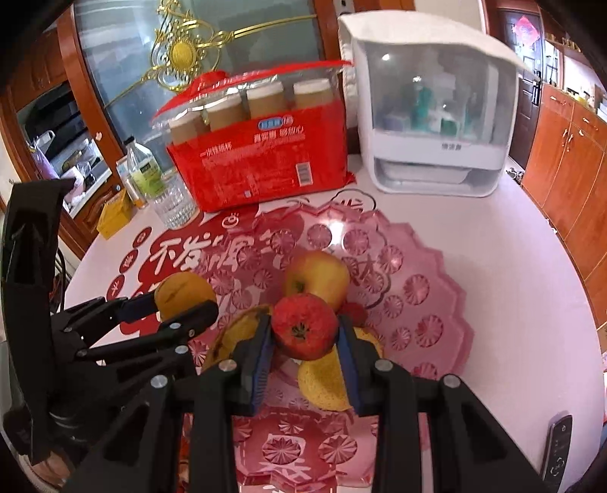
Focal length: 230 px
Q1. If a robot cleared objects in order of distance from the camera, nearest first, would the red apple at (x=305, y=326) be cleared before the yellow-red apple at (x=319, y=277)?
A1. yes

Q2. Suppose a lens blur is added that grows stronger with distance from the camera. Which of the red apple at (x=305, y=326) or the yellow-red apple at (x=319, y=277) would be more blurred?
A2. the yellow-red apple

